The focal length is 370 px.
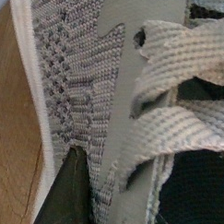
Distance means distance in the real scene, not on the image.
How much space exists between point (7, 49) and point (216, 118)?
0.182m

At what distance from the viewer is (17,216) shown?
0.821 feet

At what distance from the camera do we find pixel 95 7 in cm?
8.6

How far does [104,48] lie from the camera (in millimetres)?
83

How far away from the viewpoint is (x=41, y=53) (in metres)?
0.107

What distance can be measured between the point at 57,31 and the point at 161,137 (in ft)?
0.158

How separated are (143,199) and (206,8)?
3.9 cm

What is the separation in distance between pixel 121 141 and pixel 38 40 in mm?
49

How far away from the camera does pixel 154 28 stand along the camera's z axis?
0.235ft

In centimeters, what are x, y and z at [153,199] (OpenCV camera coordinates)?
(0.7, 1.5, 6.7)

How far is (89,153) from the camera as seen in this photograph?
0.277 ft

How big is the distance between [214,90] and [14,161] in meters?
0.190

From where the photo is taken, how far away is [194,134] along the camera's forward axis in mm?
66

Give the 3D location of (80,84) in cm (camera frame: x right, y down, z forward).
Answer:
(-0.8, -0.7, 9.1)

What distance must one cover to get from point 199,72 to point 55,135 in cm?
4.9

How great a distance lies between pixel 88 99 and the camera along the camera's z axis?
8.8 cm

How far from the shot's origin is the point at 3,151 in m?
0.240

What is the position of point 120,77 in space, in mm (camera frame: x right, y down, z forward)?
(2, -7, 77)
